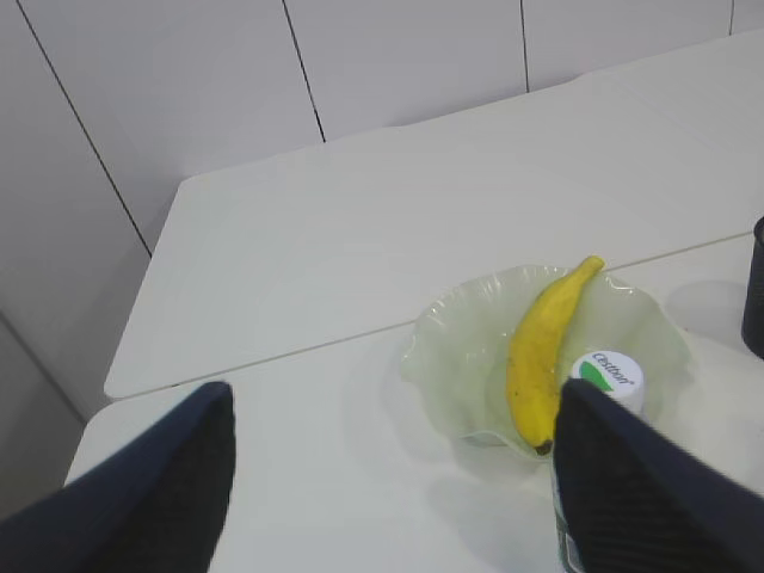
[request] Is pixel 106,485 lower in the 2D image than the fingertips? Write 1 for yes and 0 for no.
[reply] 1.
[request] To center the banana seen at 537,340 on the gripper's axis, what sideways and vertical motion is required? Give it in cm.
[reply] Right 12.4 cm and down 15.8 cm.
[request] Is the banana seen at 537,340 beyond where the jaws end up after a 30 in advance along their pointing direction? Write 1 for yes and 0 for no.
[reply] 0
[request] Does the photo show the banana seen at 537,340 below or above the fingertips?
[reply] Above.
